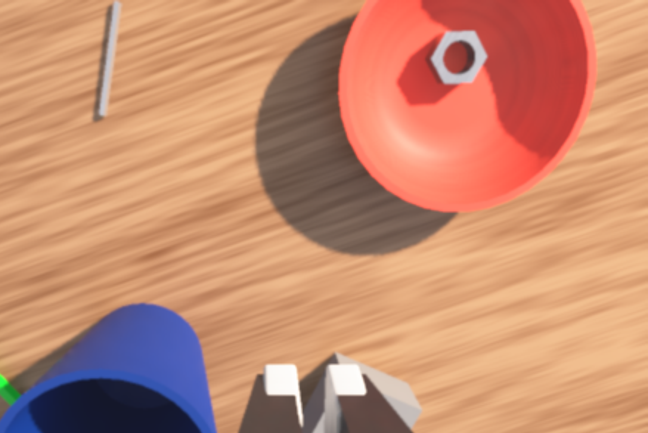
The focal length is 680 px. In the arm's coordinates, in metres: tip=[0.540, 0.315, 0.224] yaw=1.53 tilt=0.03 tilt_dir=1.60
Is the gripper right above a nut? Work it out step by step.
Nut: at (471, 59)
Going straight down, the gripper lands at: (268, 218)
Error right in the picture ~ 0.080 m
Error up in the picture ~ 0.066 m
Picture right, in the arm's axes = (cos(yaw), sin(yaw)) = (cos(1.53), sin(1.53)) = (0.041, 0.999)
Picture up, in the arm's axes = (-sin(yaw), cos(yaw)) = (-0.999, 0.041)
Move = error right * picture right + error up * picture up = 0.080 * (0.041, 0.999) + 0.066 * (-0.999, 0.041) = (-0.063, 0.083) m
New position = tip + move = (0.540, 0.315) + (-0.063, 0.083) = (0.477, 0.398) m
Length of the move = sqrt((-0.063)**2 + 0.083**2) = 0.104 m
Lined up (within 0.02 m)? 0.104 >= 0.02, so no
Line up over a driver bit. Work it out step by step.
Driver bit: at (109, 58)
Going straight down, the gripper lands at: (268, 218)
Error right in the picture ~ -0.064 m
Error up in the picture ~ 0.065 m
Picture right, in the arm's axes = (cos(yaw), sin(yaw)) = (cos(1.53), sin(1.53)) = (0.041, 0.999)
Picture up, in the arm's axes = (-sin(yaw), cos(yaw)) = (-0.999, 0.041)
Move = error right * picture right + error up * picture up = -0.064 * (0.041, 0.999) + 0.065 * (-0.999, 0.041) = (-0.068, -0.061) m
New position = tip + move = (0.540, 0.315) + (-0.068, -0.061) = (0.472, 0.254) m
Length of the move = sqrt((-0.068)**2 + (-0.061)**2) = 0.091 m
Lined up already (within 0.02 m)? 0.091 >= 0.02, so no
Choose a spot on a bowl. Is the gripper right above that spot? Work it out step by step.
Bowl: at (473, 120)
Going straight down, the gripper lands at: (268, 218)
Error right in the picture ~ 0.084 m
Error up in the picture ~ 0.042 m
Picture right, in the arm's axes = (cos(yaw), sin(yaw)) = (cos(1.53), sin(1.53)) = (0.041, 0.999)
Picture up, in the arm's axes = (-sin(yaw), cos(yaw)) = (-0.999, 0.041)
Move = error right * picture right + error up * picture up = 0.084 * (0.041, 0.999) + 0.042 * (-0.999, 0.041) = (-0.039, 0.086) m
New position = tip + move = (0.540, 0.315) + (-0.039, 0.086) = (0.501, 0.401) m
Length of the move = sqrt((-0.039)**2 + 0.086**2) = 0.094 m
Lined up (within 0.02 m)? 0.094 >= 0.02, so no
